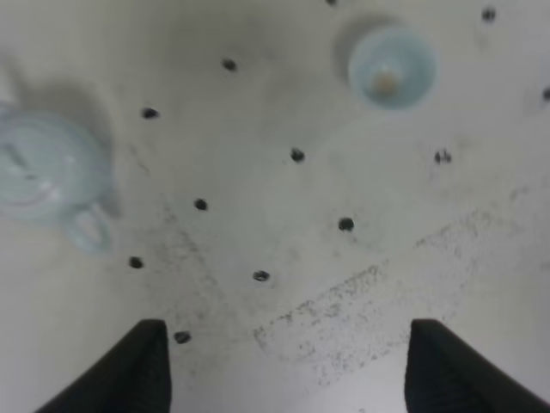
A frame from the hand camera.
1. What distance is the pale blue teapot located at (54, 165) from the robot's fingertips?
The pale blue teapot located at (54, 165) is 23.8 cm away.
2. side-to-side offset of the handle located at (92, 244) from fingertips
13.5 cm to the left to line up with the handle located at (92, 244).
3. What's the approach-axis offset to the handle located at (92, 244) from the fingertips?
The handle located at (92, 244): 23.2 cm.
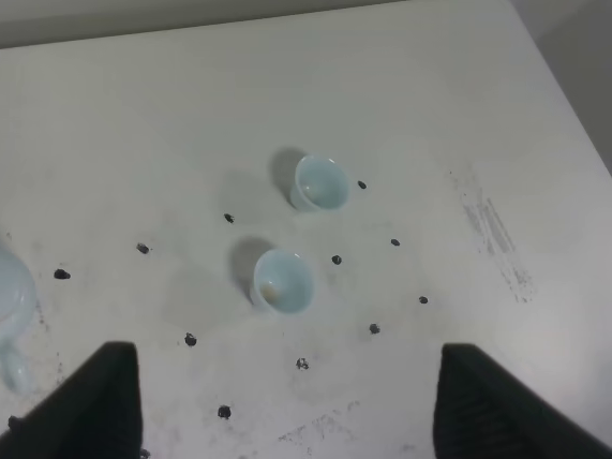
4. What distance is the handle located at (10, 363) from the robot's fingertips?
The handle located at (10, 363) is 38.4 cm away.
